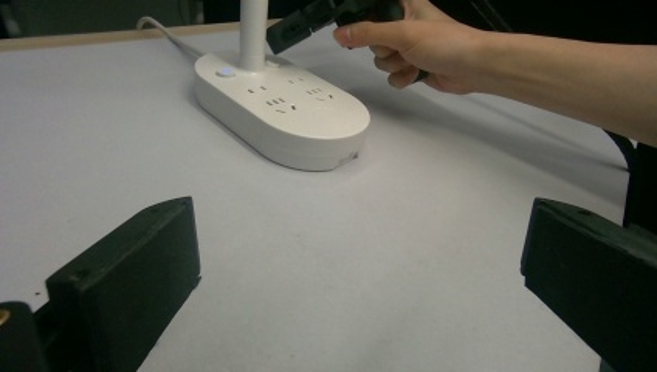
distance point [310, 316] to the small round button at [227, 72] - 22.1 centimeters.
distance from camera to point [530, 129] - 39.3 centimeters.
measured depth of the small round button at [227, 72] - 29.2 centimeters.
range delta point [281, 61] minus point [473, 343] - 16.7 centimeters.
point [378, 324]–point [281, 61] distance - 26.9 centimeters.
front-most of point [168, 354], point [310, 316] - Point [168, 354].
